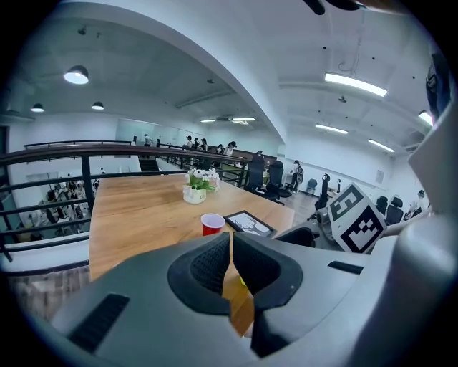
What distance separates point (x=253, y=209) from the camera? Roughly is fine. Around 2 ft.
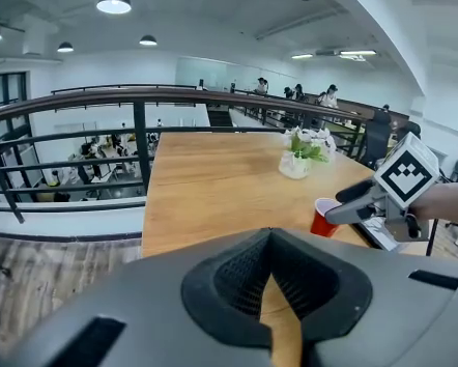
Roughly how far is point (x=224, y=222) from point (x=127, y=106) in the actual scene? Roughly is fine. Around 20 ft.
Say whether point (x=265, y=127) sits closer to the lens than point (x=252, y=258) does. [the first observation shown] No.
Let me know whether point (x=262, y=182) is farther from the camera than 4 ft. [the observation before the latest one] Yes.
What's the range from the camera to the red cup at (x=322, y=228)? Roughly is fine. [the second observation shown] Around 1 ft.
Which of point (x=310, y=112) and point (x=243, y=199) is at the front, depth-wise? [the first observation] Point (x=243, y=199).
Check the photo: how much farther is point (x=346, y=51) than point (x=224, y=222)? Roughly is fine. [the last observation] Around 9 ft.
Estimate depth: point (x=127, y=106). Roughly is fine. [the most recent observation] Around 15 ft.
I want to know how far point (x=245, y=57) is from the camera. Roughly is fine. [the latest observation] Around 16 ft.
